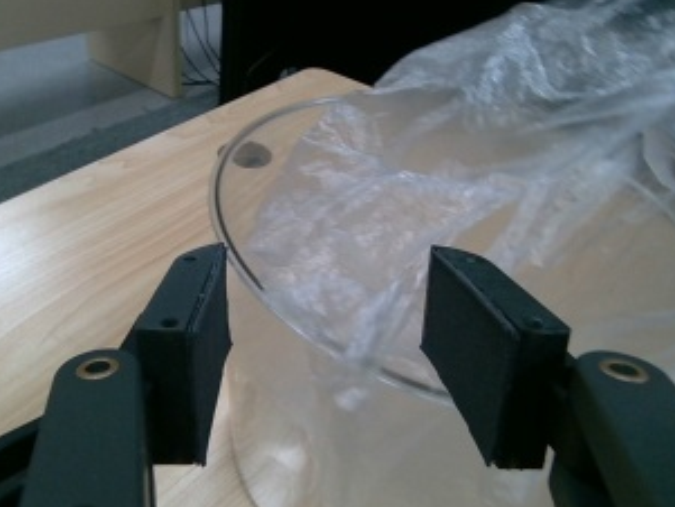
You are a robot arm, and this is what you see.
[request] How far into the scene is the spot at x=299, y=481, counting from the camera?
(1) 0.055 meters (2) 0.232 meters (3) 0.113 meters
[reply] 2
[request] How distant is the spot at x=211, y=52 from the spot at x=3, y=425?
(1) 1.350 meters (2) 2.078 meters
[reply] 2
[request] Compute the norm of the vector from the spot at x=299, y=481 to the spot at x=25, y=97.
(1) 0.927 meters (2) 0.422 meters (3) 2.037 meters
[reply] 3
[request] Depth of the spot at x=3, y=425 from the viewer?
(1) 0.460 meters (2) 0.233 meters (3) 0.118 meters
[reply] 2
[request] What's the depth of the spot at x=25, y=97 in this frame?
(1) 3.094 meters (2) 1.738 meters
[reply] 2
